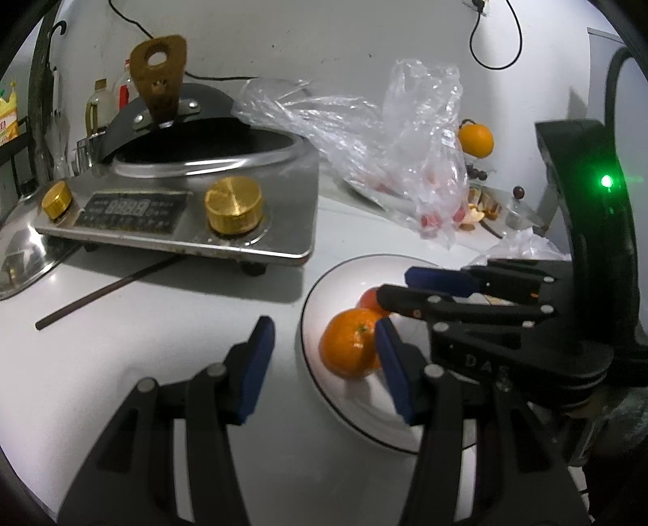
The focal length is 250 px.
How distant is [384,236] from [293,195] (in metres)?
0.173

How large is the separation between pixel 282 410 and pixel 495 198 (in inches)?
19.78

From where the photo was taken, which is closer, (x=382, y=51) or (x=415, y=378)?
(x=415, y=378)

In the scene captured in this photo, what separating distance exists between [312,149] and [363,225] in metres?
0.128

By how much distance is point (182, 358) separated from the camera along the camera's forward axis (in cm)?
14.6

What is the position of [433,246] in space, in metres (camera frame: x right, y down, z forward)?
(0.157, -0.020, 0.326)

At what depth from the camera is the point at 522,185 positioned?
0.664 metres

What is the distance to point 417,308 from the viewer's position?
0.133m

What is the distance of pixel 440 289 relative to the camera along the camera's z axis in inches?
6.31

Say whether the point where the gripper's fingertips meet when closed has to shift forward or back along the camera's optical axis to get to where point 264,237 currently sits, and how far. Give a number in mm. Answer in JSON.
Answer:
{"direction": "forward", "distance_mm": 30}

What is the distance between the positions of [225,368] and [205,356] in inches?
3.84

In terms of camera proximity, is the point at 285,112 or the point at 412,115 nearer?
the point at 412,115

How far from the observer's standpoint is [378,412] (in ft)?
0.425

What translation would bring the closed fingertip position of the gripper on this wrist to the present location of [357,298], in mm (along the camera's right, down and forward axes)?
(29, -3, 73)

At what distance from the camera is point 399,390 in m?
0.073

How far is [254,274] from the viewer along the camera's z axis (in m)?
0.225

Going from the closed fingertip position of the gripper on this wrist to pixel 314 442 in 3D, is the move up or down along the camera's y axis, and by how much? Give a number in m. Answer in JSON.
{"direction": "down", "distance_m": 0.073}

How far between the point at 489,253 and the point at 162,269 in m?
0.349

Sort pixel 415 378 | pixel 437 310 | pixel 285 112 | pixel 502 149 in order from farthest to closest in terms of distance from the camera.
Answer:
pixel 502 149
pixel 285 112
pixel 437 310
pixel 415 378

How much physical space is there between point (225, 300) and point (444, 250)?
0.290 metres

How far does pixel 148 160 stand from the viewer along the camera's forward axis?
0.201 metres

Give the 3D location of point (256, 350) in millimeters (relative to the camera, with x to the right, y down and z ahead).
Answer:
(-26, 35, 91)

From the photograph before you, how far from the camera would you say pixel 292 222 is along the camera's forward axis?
0.172m

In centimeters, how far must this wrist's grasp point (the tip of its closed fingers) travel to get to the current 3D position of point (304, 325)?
2.4

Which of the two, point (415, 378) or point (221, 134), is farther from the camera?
point (221, 134)

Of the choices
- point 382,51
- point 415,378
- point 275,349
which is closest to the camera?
point 415,378

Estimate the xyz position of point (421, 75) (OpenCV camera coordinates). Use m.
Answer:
(0.151, -0.283, 0.276)
